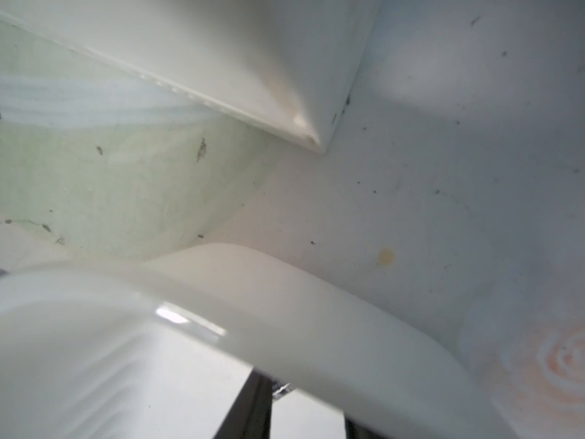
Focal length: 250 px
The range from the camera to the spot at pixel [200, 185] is 107 millimeters.
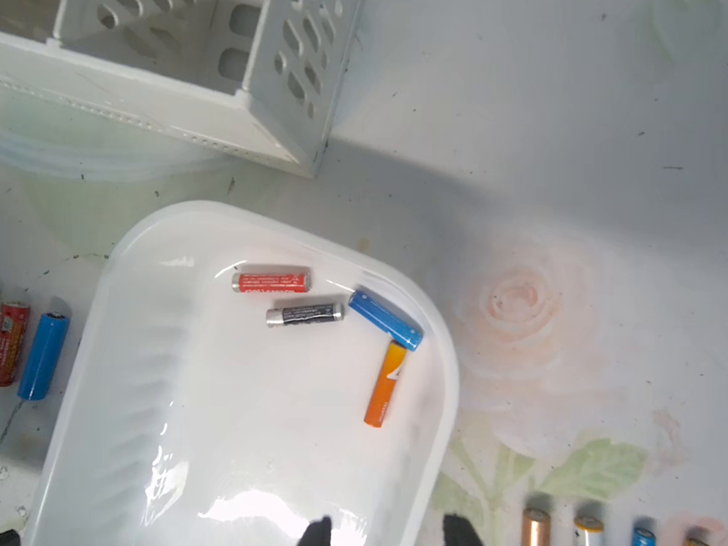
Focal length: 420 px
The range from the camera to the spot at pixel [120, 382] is 210 millimeters.
